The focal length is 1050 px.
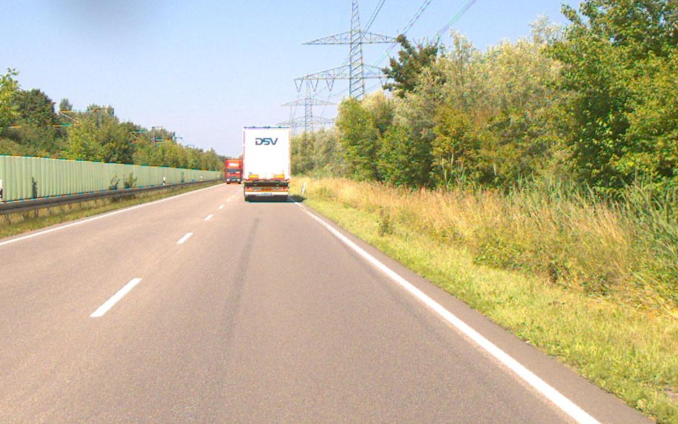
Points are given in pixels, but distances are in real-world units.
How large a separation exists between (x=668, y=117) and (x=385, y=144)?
37.1 metres

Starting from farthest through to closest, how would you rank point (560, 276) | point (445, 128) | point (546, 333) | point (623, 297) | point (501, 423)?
point (445, 128) → point (560, 276) → point (623, 297) → point (546, 333) → point (501, 423)

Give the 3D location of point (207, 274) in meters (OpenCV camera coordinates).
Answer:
(-1.99, 0.90, 15.74)

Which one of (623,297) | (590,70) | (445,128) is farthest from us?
(445,128)

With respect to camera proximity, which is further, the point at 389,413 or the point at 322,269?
the point at 322,269

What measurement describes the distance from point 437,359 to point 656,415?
90.0 inches

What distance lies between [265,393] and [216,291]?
647cm

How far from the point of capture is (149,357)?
8.78 m

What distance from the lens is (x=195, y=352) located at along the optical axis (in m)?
8.98

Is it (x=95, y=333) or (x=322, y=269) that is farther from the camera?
(x=322, y=269)

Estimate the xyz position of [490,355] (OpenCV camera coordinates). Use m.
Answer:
(1.28, 1.15, 8.99)

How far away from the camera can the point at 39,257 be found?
62.3 feet

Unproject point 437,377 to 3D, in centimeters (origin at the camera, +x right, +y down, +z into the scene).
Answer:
(74, 120, 809)

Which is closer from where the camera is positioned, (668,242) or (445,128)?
(668,242)

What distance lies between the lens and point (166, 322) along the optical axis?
10614 mm

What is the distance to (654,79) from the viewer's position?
719 inches

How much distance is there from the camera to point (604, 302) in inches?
473

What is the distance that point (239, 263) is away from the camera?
1781 centimetres

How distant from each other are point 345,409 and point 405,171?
43.6 meters

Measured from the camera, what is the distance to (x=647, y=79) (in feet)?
59.3

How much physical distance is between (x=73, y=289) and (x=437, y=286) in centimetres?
490

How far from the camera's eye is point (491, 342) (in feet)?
31.7

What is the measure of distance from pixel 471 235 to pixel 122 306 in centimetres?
1137
